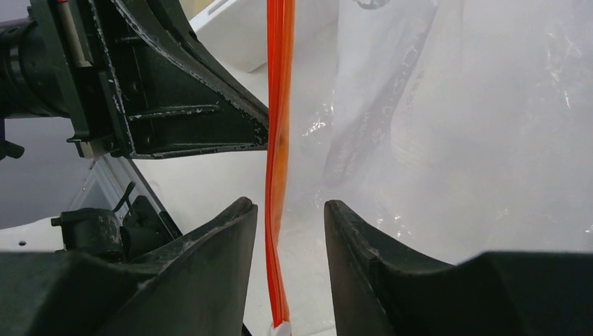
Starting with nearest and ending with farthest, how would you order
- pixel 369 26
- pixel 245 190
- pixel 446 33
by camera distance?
pixel 446 33, pixel 369 26, pixel 245 190

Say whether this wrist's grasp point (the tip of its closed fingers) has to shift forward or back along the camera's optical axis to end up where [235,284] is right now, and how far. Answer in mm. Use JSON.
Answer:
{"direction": "back", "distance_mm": 36}

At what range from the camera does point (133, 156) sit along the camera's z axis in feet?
0.559

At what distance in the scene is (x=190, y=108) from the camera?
0.536ft

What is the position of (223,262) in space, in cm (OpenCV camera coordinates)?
(-2.2, 3.0, 9.5)

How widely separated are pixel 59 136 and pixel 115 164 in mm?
117

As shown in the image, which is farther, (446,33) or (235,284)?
(446,33)

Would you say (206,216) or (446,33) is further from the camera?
(206,216)

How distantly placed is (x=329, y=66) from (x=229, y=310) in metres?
0.362

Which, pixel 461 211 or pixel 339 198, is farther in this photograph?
pixel 339 198

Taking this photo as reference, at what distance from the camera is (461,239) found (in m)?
0.294

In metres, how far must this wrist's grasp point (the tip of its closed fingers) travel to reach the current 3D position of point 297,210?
0.245

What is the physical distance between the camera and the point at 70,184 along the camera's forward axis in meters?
0.657

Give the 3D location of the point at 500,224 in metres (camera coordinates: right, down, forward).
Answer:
(0.193, 0.054, 0.280)

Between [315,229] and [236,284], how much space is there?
267 mm

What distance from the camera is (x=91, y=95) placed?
15.7 centimetres

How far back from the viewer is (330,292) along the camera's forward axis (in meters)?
0.350

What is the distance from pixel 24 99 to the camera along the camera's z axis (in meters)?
0.178

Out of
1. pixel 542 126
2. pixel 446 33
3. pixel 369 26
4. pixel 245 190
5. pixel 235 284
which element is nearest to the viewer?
pixel 235 284

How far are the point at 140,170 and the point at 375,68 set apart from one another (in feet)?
1.519

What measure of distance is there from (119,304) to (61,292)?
1.3 cm

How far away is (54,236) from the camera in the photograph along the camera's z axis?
369 millimetres

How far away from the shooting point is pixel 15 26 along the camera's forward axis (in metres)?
0.175

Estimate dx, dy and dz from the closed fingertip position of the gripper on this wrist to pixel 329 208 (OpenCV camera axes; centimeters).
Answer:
(1.8, 0.1, -1.3)

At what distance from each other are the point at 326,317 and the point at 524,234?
218 millimetres

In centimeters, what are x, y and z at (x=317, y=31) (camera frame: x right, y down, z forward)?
(3.4, -19.0, 42.4)

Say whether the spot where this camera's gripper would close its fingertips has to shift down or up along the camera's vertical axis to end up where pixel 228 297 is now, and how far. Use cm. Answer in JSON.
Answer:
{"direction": "down", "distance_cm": 2.6}
